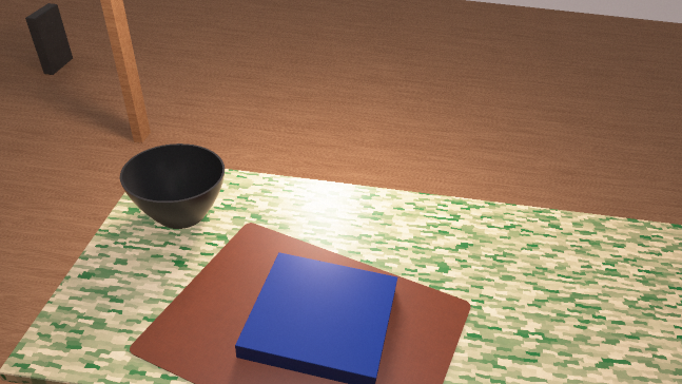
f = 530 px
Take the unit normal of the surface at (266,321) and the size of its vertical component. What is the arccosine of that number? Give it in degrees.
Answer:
0
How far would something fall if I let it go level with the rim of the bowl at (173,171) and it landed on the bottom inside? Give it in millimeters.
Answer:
117
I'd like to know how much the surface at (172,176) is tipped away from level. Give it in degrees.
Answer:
62
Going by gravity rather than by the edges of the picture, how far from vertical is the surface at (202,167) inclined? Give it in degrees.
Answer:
23
